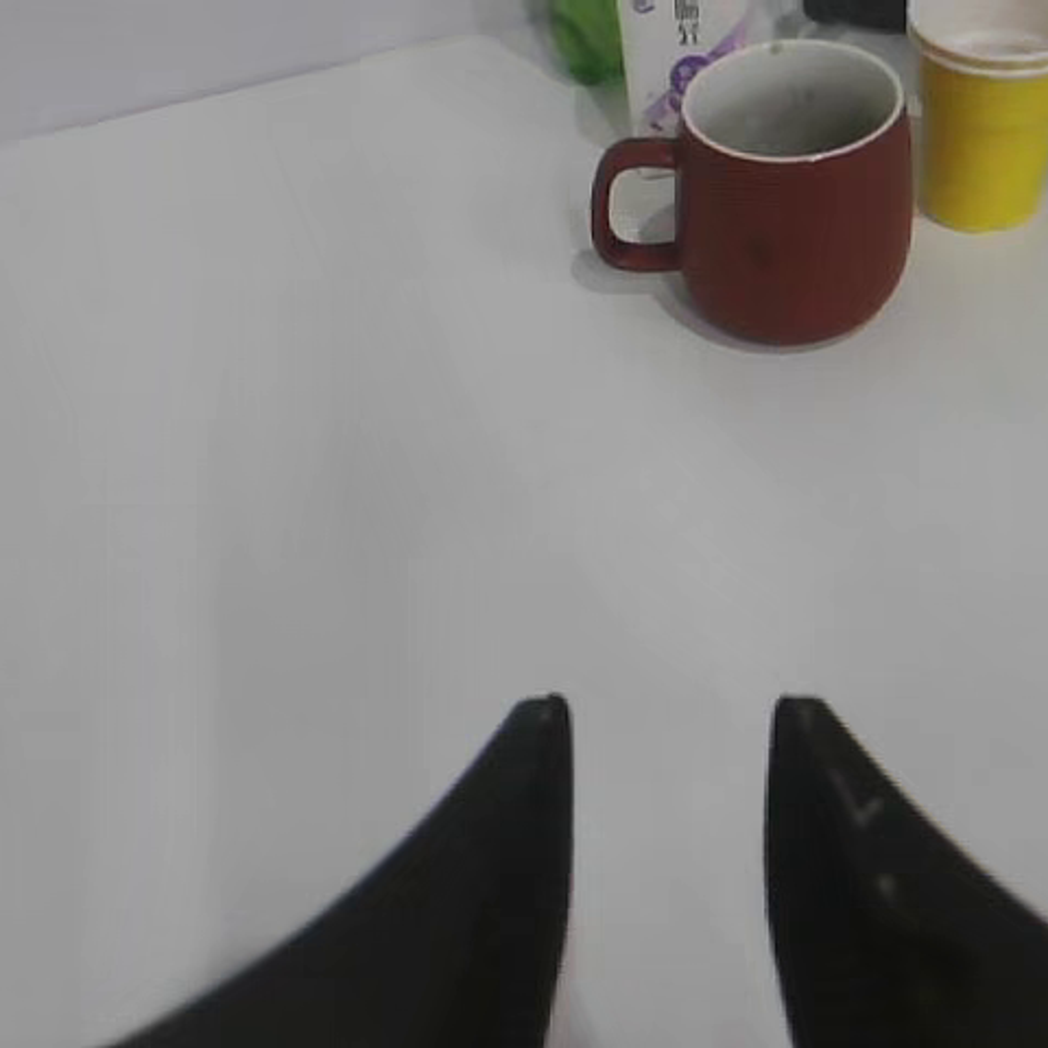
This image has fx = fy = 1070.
Input: What distance is the cup seen at [798, 271] from the camera at? [centimetres]
Output: 38.0
Input: Width of the cup seen at [798, 271] please. [centimetres]
Output: 11.5
